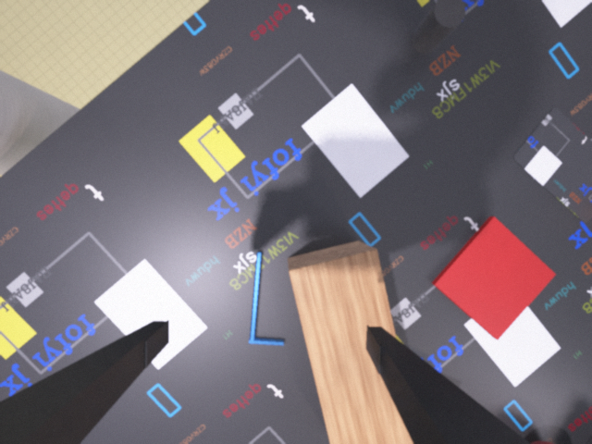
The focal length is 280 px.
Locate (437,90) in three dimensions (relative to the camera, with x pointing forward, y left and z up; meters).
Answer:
(0.219, -0.113, 0.105)

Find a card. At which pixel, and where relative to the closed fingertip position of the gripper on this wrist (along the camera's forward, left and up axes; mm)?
[561,162], offset (102, -230, 100)

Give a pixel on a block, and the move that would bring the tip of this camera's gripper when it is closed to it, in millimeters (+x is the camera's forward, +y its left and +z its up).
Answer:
(338, 340), offset (55, -40, -27)

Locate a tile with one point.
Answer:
[494,277]

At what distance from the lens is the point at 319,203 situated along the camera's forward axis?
0.219 metres

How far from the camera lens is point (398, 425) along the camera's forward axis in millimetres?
185

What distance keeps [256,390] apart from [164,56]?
27.0 centimetres

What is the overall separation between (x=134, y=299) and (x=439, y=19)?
11.72 inches

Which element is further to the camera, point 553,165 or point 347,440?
point 553,165

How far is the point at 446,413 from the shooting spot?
0.070 meters

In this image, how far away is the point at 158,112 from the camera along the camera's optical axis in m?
0.209

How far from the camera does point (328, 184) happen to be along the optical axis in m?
0.218

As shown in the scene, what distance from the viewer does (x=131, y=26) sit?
81.9cm

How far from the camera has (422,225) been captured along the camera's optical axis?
22.4 cm

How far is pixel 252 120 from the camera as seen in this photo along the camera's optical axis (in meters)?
0.212

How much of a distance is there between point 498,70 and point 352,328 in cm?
23.1

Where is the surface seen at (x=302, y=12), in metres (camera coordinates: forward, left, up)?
(0.210, -0.005, 0.160)

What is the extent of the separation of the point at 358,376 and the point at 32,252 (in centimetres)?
25.5

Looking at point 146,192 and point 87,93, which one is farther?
point 87,93

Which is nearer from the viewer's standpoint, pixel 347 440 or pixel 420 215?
pixel 347 440

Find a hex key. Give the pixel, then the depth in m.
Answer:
[255, 307], 0.216 m
